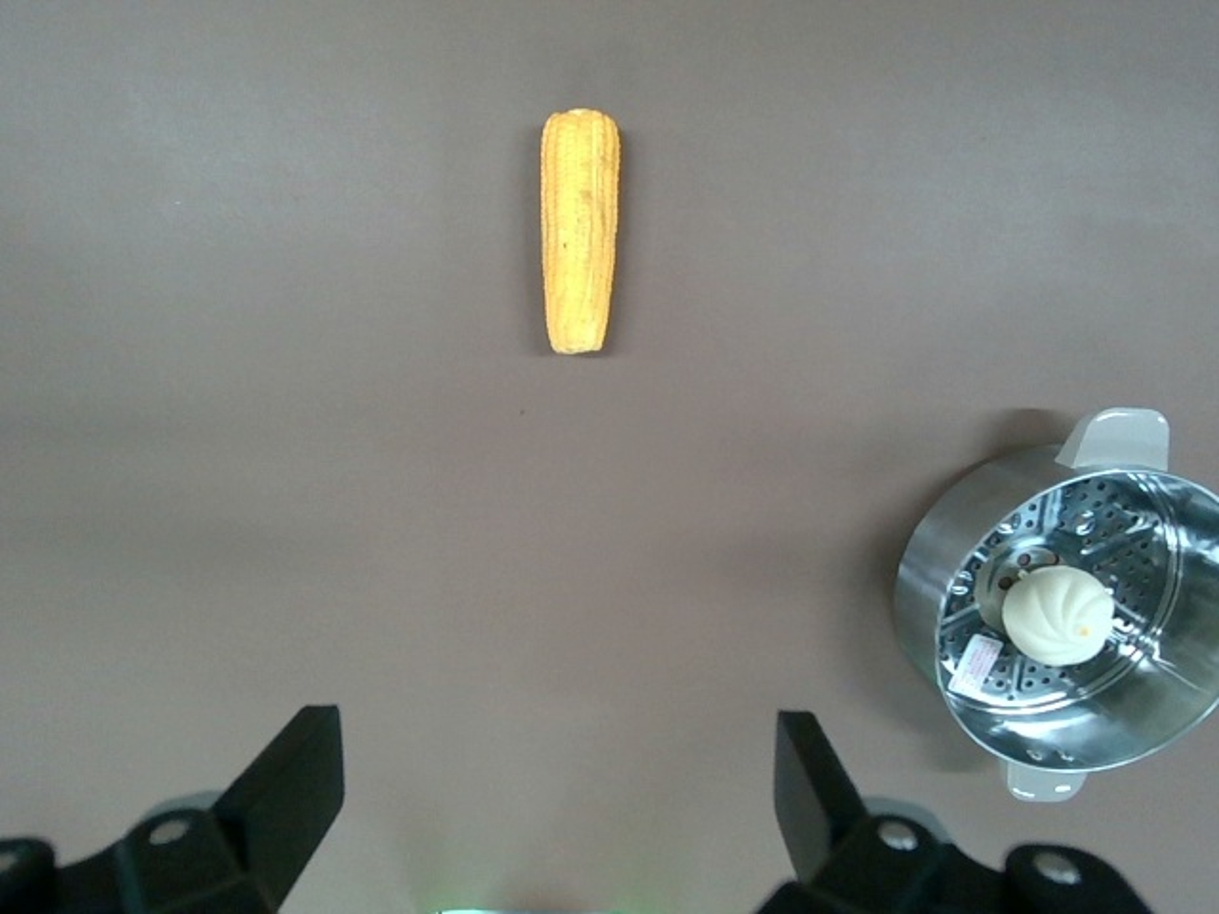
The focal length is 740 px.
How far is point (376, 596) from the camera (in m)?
0.586
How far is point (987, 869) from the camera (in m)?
0.104
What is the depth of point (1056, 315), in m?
0.548
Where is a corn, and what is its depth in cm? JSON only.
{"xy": [581, 147], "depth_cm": 46.5}
